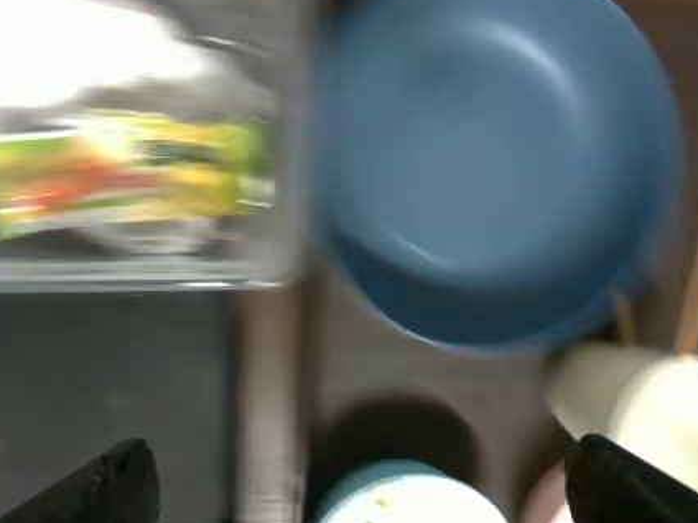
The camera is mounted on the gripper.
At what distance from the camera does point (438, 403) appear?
0.328 metres

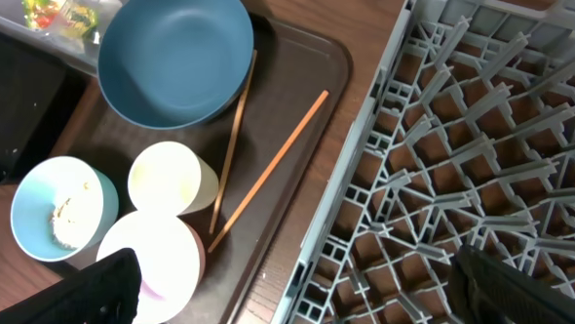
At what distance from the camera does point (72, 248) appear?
0.390 metres

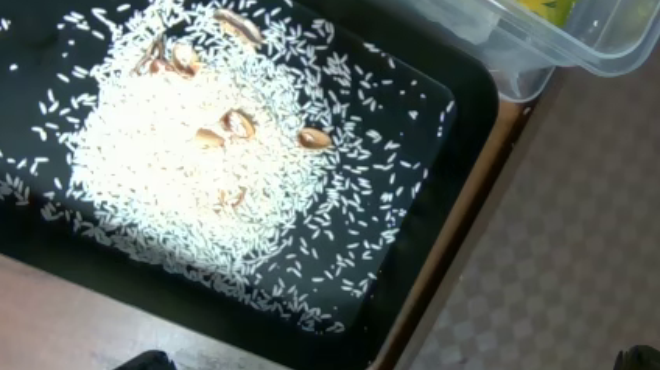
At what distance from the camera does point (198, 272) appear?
0.295 metres

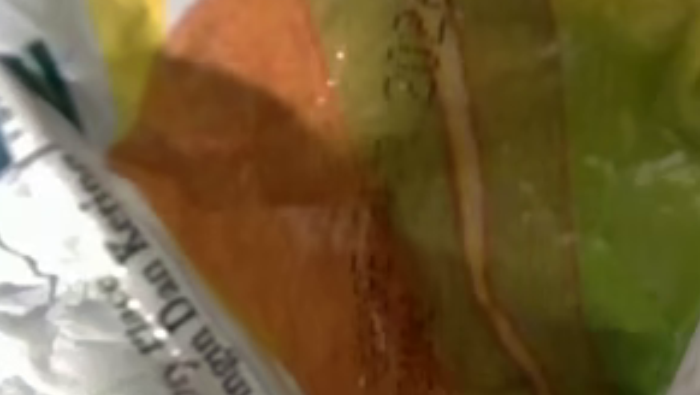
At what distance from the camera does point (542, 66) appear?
0.083 metres

